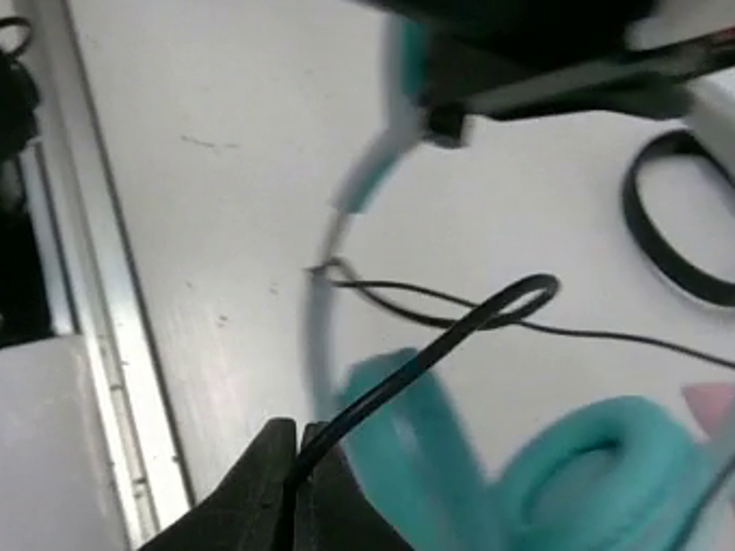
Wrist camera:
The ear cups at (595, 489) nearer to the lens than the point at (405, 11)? no
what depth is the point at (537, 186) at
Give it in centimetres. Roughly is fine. I'd say 64 cm.
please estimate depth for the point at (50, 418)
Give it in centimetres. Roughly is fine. I'd estimate 49 cm.
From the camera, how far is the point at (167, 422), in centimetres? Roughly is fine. Looks like 50 cm.
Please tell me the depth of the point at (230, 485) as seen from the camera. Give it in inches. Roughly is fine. It's 4 in away.
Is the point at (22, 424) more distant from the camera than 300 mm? yes
